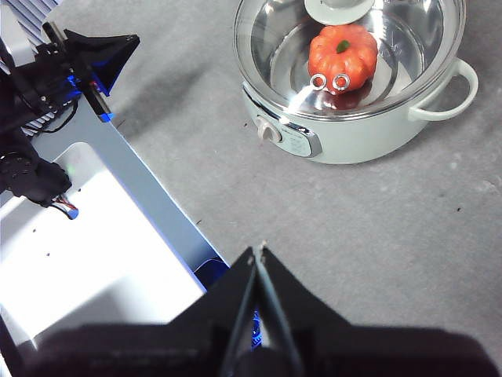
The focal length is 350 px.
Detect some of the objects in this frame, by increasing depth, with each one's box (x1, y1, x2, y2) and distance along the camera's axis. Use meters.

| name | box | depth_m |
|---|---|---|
| orange toy pumpkin | [308, 24, 378, 94] | 0.395 |
| glass lid | [235, 0, 465, 120] | 0.485 |
| white tray | [0, 143, 204, 344] | 0.495 |

